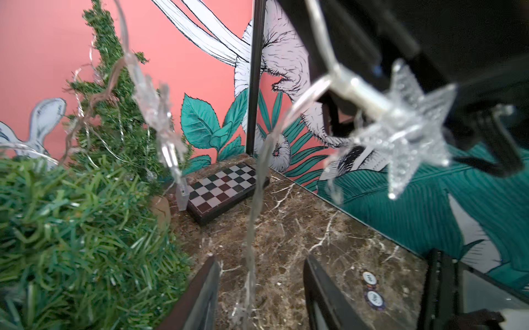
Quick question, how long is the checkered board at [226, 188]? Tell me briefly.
The physical length of the checkered board at [226, 188] comes to roughly 0.274 metres.
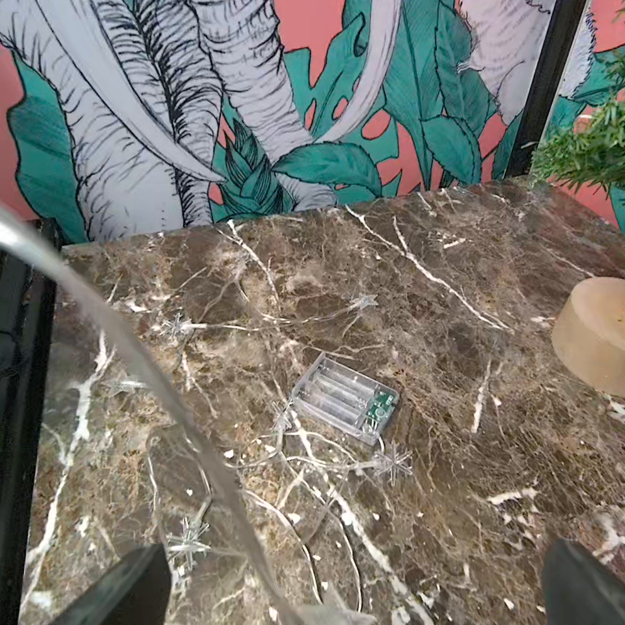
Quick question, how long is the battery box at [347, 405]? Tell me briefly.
The physical length of the battery box at [347, 405] comes to roughly 0.082 metres.
